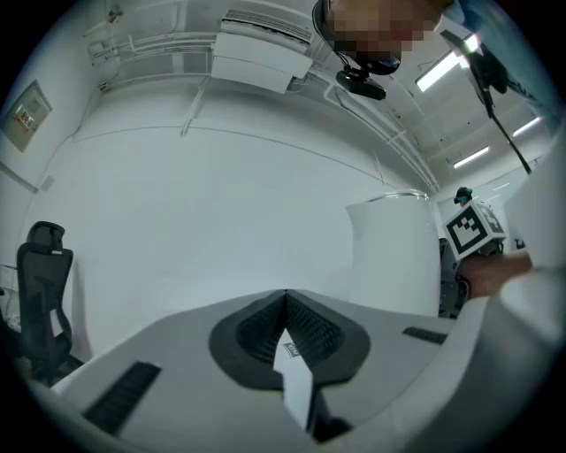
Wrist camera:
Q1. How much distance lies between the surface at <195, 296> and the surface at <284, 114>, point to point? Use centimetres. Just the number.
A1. 182.6

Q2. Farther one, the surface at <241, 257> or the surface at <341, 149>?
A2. surface at <341, 149>

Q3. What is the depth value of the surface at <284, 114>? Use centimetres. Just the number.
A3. 123.6

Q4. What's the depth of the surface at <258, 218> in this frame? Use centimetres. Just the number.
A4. 86.8

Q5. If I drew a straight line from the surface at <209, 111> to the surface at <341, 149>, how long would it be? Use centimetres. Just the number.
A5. 151.4

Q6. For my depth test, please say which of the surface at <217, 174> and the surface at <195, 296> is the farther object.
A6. surface at <217, 174>

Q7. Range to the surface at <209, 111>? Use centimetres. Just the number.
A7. 92.2

